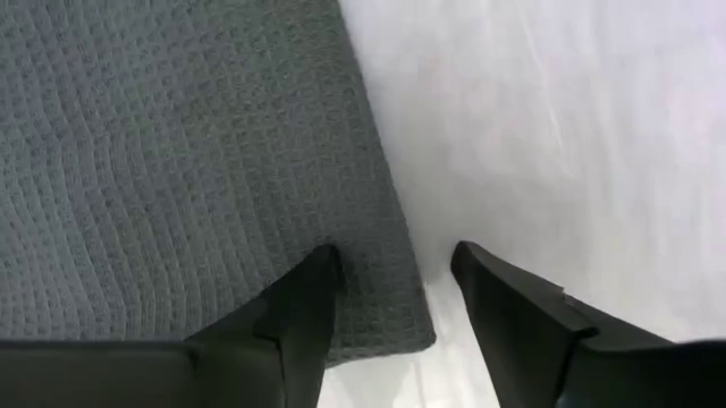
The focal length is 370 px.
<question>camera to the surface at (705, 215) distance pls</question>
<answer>101 millimeters</answer>
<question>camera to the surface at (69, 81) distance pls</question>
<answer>100 millimeters</answer>
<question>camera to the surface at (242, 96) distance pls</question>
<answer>102 millimeters</answer>
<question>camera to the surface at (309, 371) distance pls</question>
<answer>75 millimeters</answer>
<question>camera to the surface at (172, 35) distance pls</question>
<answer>99 millimeters</answer>
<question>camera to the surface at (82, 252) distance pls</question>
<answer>108 millimeters</answer>
